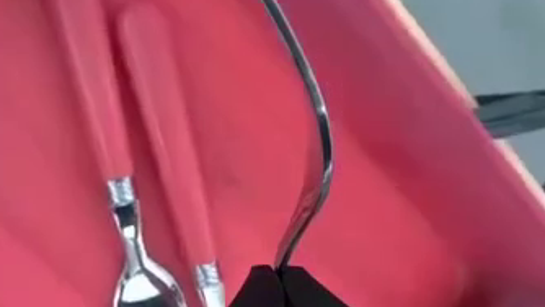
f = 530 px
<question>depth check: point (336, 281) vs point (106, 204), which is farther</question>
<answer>point (336, 281)</answer>
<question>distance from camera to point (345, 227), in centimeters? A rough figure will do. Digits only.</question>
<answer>23</answer>
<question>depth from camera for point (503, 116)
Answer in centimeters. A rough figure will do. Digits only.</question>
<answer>22</answer>
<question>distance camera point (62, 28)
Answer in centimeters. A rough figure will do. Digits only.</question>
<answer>18</answer>
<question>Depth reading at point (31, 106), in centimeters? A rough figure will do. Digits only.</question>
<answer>18</answer>
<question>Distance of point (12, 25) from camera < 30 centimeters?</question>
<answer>yes</answer>
